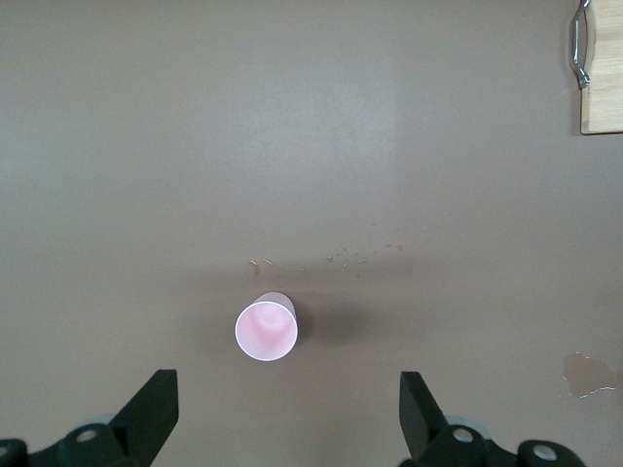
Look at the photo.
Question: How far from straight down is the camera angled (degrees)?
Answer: 7

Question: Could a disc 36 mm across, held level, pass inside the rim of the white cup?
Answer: Yes.

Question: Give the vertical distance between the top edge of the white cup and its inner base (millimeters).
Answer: 74

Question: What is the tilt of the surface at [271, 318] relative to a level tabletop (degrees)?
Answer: 7

